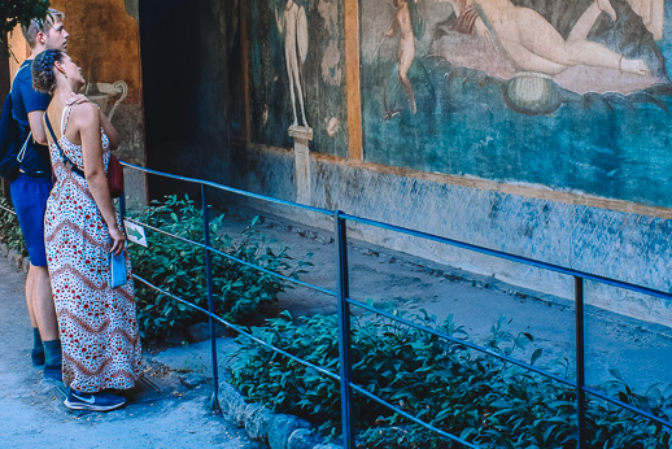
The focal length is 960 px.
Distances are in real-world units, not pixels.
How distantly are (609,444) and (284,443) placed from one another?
1.45m

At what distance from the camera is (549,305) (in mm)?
6773

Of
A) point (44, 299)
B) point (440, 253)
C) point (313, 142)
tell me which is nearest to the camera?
point (44, 299)

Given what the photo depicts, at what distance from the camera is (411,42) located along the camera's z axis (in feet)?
26.6

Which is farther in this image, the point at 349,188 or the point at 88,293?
the point at 349,188

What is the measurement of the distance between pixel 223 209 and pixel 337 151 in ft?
7.34

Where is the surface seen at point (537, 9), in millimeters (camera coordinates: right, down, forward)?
(1449, -1541, 6730)

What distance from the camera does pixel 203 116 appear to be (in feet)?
40.2

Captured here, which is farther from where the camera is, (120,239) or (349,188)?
(349,188)

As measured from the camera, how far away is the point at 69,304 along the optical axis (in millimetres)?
5075

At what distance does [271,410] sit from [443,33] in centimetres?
418

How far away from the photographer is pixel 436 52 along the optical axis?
7846 mm

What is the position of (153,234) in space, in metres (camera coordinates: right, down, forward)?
(-1.38, 0.07, 7.37)

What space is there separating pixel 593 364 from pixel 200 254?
2800 millimetres

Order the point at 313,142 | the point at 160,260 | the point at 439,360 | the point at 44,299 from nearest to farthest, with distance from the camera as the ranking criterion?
1. the point at 439,360
2. the point at 44,299
3. the point at 160,260
4. the point at 313,142

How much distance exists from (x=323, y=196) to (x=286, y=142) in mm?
955

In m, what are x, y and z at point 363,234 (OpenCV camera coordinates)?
(0.27, 0.09, 9.18)

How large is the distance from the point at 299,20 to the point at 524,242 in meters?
3.81

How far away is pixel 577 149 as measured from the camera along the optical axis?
21.6 feet

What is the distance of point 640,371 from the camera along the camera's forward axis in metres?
5.40

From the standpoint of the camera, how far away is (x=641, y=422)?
12.8 feet

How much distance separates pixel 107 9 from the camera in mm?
9498
